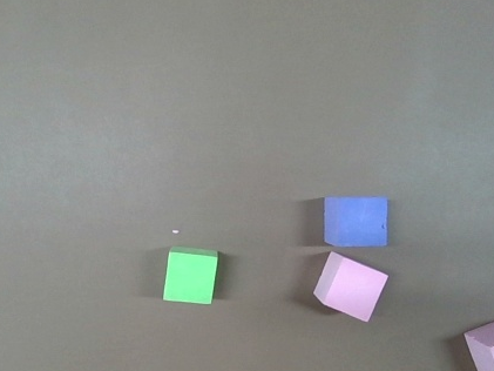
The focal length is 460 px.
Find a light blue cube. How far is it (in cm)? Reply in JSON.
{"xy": [353, 220], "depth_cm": 54.0}
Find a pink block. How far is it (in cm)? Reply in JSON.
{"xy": [349, 288], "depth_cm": 54.7}
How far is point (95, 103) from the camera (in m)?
0.598
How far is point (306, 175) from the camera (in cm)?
59.6
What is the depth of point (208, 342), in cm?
62.5
